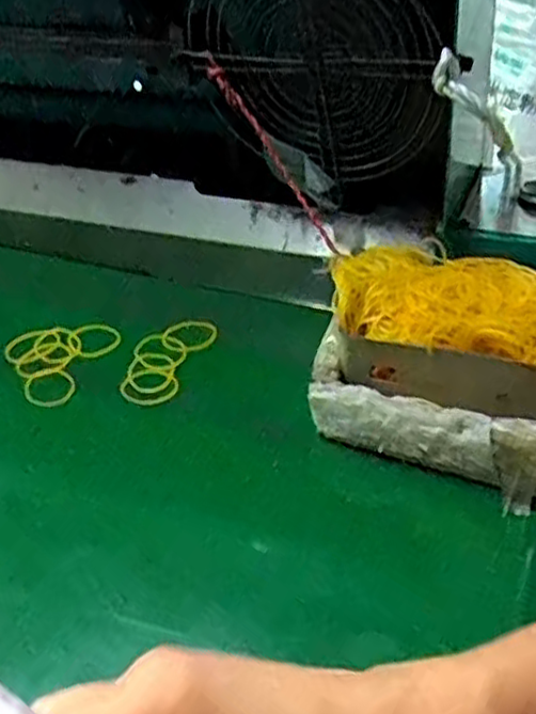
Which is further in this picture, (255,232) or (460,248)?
(255,232)

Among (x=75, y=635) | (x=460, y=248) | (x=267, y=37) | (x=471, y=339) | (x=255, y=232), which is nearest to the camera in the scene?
(x=75, y=635)

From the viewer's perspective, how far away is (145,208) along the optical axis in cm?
70.1

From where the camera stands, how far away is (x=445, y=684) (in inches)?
9.27

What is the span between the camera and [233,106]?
0.568m

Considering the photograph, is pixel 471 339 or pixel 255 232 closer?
pixel 471 339

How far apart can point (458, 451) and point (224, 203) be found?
0.306 m

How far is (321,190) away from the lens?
0.601 metres

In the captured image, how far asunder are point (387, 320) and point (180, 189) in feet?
0.862

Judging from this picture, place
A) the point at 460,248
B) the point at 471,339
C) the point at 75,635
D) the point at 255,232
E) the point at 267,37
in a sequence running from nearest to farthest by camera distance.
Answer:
the point at 75,635
the point at 471,339
the point at 267,37
the point at 460,248
the point at 255,232

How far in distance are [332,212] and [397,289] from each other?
12.5cm

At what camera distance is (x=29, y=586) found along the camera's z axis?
0.455 m

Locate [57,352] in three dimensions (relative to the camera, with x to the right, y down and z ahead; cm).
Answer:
(-17.5, -0.4, 63.9)

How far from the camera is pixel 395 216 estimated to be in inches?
23.54

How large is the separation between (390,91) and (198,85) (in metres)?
0.156

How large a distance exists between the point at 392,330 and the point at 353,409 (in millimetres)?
58

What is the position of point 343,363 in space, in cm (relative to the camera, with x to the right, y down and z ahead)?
(5.2, 0.4, 52.3)

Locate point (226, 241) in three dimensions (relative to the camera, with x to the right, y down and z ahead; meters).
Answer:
(-0.036, -0.102, 0.672)

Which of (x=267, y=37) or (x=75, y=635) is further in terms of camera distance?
(x=267, y=37)

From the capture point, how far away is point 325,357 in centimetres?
53.3

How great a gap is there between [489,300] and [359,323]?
87 mm

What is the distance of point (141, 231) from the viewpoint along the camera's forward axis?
0.702m

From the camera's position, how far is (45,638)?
0.433 metres
